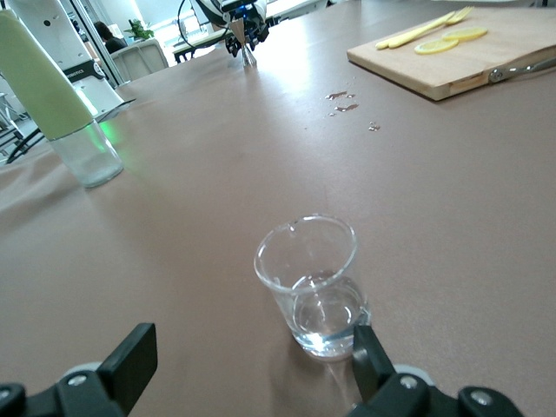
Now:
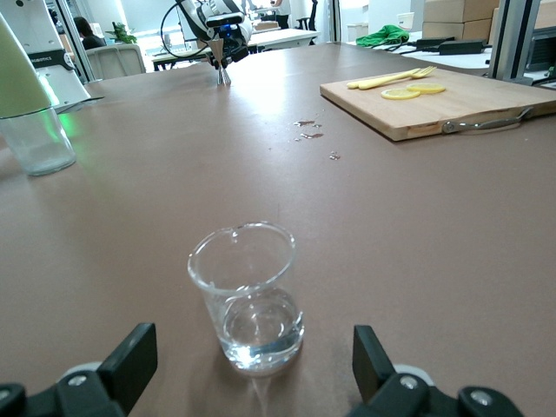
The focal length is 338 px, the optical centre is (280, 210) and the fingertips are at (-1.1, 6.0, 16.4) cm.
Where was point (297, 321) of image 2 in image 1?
[364, 305]
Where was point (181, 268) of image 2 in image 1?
[241, 261]
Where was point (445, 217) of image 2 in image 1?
[503, 178]
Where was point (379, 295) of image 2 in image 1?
[442, 270]
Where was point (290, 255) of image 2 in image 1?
[352, 246]
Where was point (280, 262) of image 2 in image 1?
[342, 251]
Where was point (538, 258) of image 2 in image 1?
out of view
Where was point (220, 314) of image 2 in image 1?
[288, 307]
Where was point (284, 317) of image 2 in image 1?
[350, 302]
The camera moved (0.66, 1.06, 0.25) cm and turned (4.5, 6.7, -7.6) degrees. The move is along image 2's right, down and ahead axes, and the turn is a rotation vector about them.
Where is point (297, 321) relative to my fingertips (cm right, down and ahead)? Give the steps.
Same point in image 1: (364, 305)
Lens distortion: small
Corrected for the turn = (364, 305) rotated by (-4.5, -6.7, 7.6) degrees = (310, 340)
Parallax in y = 340 - 321 = 19 px
Pixels from centre = 340 - 210 = 130 px
Depth = (focal length * move down - pixels from centre * move ahead) / parallax = (338 * 1.06 - 130 * 0.25) / 19 = (358.28 - 32.5) / 19 = 325.78 / 19 = 17.1 cm
Right of the camera = (x - centre x) * depth / focal length = (297 - 280) * 17.1 / 338 = 0.9 cm
Down from the camera = (y - centre y) * depth / focal length = (321 - 210) * 17.1 / 338 = 5.6 cm
Offset = (right, down, depth) - fingertips = (0.9, 5.6, 17.1) - (-1.1, 6.0, 16.4) = (2.0, -0.4, 0.7) cm
Between the fingers? maybe
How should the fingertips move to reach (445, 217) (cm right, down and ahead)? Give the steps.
Same point in image 1: (503, 178)
Lens distortion: small
Corrected for the turn = (503, 178) rotated by (-4.5, -6.7, 7.6) degrees = (450, 231)
Parallax in y = 231 - 217 = 14 px
Pixels from centre = 231 - 210 = 21 px
Depth = (focal length * move down - pixels from centre * move ahead) / parallax = (338 * 1.06 - 21 * 0.25) / 14 = (358.28 - 5.25) / 14 = 353.03 / 14 = 25.2 cm
Right of the camera = (x - centre x) * depth / focal length = (445 - 280) * 25.2 / 338 = 12.3 cm
Down from the camera = (y - centre y) * depth / focal length = (217 - 210) * 25.2 / 338 = 0.5 cm
Offset = (right, down, depth) - fingertips = (12.3, 0.5, 25.2) - (-1.1, 6.0, 16.4) = (13.4, -5.5, 8.8) cm
Between the fingers? no
